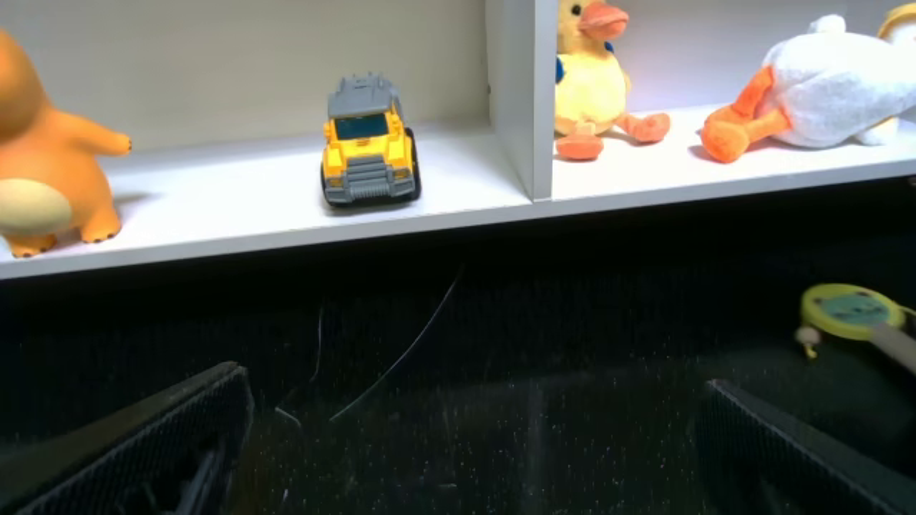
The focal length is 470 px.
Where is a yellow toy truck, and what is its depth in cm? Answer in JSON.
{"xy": [369, 170], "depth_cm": 28.2}
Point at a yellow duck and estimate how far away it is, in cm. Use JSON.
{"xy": [593, 80], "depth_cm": 34.1}
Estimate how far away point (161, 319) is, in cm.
38.2
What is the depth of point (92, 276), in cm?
45.0
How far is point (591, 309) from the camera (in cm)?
34.4
